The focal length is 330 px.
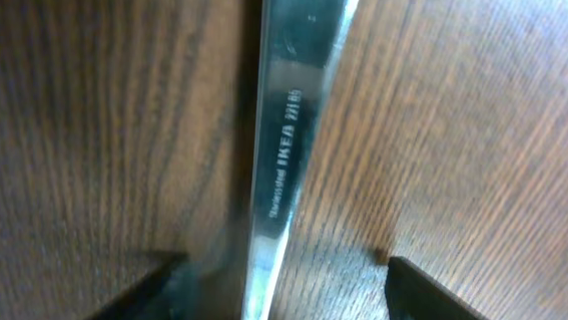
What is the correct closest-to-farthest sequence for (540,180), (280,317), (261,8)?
(261,8)
(540,180)
(280,317)

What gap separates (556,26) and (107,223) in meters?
0.12

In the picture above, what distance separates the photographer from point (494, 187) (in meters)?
0.09

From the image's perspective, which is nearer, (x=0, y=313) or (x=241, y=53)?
(x=241, y=53)

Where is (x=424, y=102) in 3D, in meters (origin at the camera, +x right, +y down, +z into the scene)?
(0.033, -0.013, 0.075)

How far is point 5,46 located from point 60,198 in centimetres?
3.8

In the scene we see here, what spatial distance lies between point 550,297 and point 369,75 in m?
0.11

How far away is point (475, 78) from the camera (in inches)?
2.87

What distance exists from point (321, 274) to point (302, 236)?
1.7 cm

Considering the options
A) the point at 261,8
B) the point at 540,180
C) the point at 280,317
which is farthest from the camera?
the point at 280,317

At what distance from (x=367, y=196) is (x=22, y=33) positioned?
0.283 feet

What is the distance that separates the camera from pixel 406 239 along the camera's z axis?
0.314 feet

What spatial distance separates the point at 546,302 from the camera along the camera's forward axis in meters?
0.11

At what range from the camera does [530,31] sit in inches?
2.69

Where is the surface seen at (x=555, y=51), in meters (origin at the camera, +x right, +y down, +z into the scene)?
(0.060, -0.024, 0.070)

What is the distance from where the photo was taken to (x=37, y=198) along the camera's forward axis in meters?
0.08

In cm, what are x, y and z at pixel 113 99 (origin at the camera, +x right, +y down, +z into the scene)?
(-3.8, -1.3, 7.2)

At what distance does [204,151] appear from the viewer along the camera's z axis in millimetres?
79

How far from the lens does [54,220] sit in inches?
3.45

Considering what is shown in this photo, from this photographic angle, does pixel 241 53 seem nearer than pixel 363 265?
Yes

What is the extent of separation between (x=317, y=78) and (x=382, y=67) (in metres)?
0.02

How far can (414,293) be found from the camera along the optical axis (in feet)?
0.24
